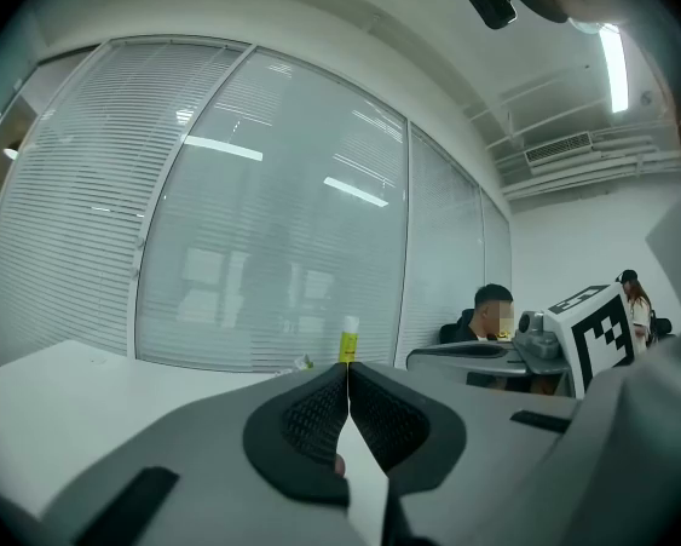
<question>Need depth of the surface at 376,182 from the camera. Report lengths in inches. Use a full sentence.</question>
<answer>As far as I can tell, the surface at 376,182 is 34.0 inches from the camera.</answer>
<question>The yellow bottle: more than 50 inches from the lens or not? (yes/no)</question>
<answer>No</answer>
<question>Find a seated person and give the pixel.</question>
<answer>494,314</answer>
